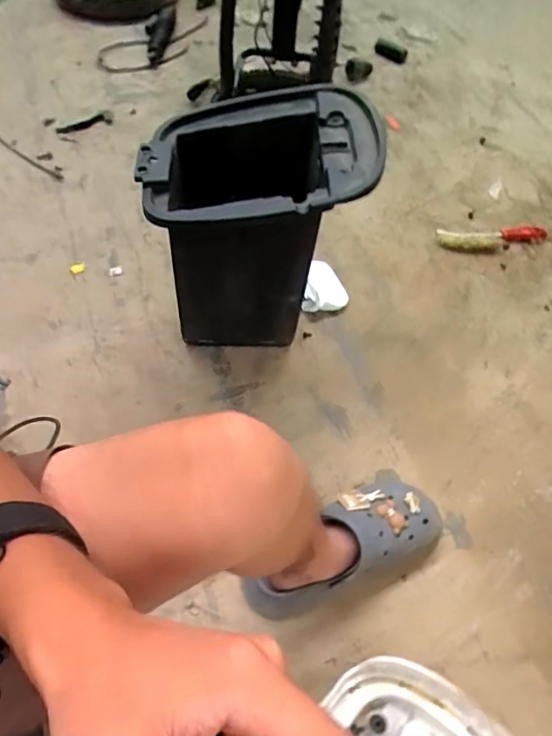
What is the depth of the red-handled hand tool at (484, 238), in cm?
107.3
